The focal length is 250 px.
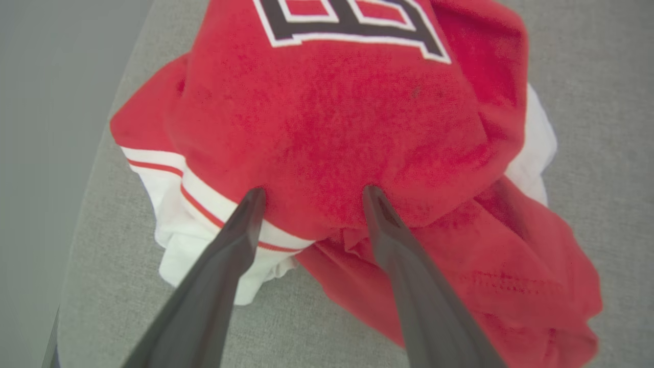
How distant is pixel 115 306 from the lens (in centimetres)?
18.6

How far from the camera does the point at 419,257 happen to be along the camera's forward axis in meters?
0.068

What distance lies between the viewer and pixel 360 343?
0.504 feet

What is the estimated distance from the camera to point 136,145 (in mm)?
127

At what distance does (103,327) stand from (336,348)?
0.182 meters

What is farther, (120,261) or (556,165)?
(120,261)

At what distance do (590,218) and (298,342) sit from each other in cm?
20.2

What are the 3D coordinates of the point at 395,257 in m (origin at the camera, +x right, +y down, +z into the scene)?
(0.021, 0.024, 0.073)

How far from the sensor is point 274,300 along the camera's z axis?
164 mm

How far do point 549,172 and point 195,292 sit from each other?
8.05 inches

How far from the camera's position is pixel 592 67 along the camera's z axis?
172mm

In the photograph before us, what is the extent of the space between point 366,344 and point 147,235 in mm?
176

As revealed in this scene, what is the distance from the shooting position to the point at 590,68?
0.172 metres

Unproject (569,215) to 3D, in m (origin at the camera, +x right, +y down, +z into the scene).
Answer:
(0.155, 0.025, 0.150)

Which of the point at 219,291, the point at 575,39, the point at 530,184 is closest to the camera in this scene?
the point at 219,291

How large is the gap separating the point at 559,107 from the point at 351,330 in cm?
20.7

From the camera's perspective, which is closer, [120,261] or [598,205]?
[598,205]

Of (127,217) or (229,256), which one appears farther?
(127,217)

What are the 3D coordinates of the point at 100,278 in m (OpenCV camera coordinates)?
(-0.177, 0.082, 0.191)

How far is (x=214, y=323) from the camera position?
0.060 meters

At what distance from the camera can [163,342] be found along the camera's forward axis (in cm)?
5.1

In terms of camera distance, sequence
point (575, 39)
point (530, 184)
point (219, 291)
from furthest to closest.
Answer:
point (575, 39)
point (530, 184)
point (219, 291)

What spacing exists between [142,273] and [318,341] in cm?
14.0
